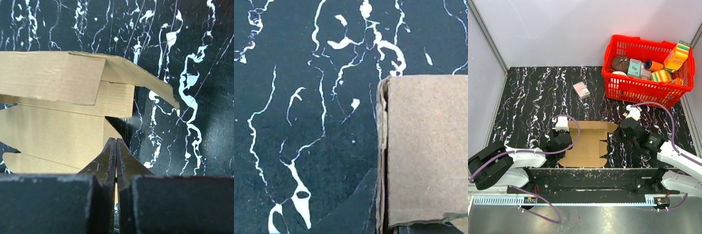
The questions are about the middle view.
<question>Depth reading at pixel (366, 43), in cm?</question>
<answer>about 24.8 centimetres</answer>
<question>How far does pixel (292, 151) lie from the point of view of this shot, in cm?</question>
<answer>about 21.9 centimetres</answer>
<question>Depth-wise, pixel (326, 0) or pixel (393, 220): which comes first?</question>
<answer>pixel (393, 220)</answer>
